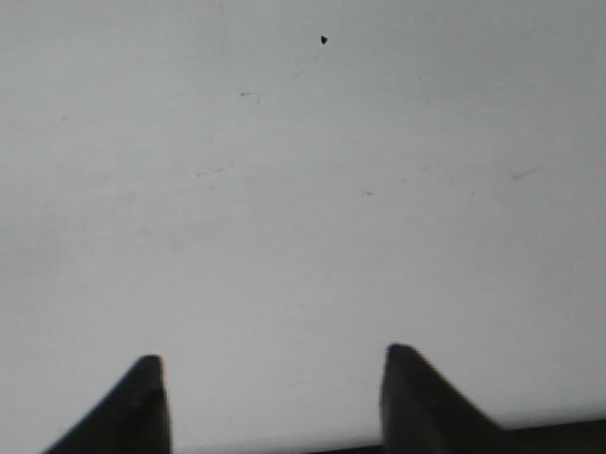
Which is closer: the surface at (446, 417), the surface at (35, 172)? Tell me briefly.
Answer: It looks like the surface at (446, 417) is nearer.
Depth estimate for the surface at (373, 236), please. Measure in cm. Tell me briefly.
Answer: Estimated at 33.0 cm.
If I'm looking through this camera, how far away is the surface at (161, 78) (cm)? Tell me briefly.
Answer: 36.1 cm, roughly.
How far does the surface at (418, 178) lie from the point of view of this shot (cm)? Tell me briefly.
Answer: 34.0 cm or so.
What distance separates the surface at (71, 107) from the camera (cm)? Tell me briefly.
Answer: Depth: 35.7 cm.
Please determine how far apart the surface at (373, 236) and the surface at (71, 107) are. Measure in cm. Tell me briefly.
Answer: Around 19.2 cm.
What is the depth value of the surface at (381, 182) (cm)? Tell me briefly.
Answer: Looks like 33.9 cm.
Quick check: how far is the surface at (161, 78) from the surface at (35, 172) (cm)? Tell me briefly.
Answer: That's roughly 9.0 cm.
